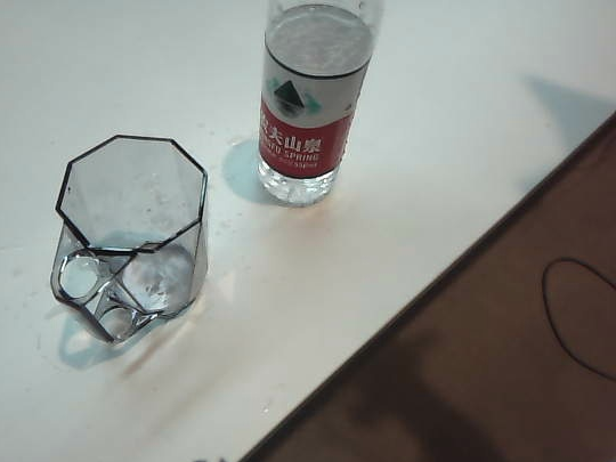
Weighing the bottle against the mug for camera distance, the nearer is the bottle.
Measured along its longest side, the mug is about 5.3in.
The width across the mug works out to 3.2in.
